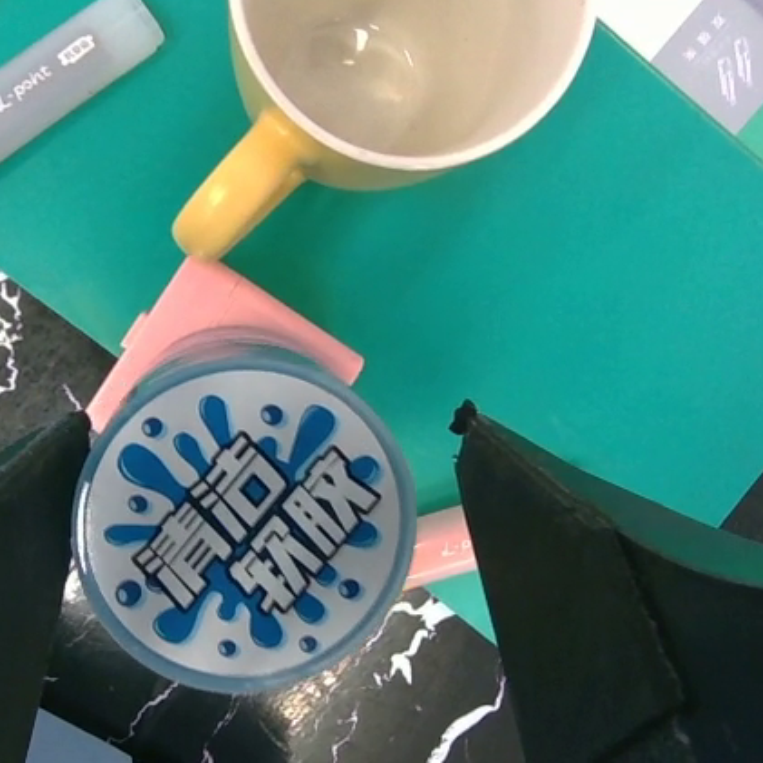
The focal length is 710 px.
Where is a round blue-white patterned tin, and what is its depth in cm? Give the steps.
Pixel: (245, 519)
Edge pixels: (139, 661), (347, 388)
Size in the image = √((347 - 139)² + (661 - 388)²) = 343 px
Actual size ≈ 6.2 cm
Depth = focal length × actual size / size in the image = 710 × 6.2 / 343 = 12.8 cm
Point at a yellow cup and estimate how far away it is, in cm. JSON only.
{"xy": [408, 40], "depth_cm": 23.8}
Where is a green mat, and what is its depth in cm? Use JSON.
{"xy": [635, 256], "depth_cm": 25.8}
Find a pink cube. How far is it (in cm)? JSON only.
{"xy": [220, 319], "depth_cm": 19.7}
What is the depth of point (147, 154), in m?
0.249
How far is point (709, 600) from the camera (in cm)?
6.4
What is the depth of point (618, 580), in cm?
8.1
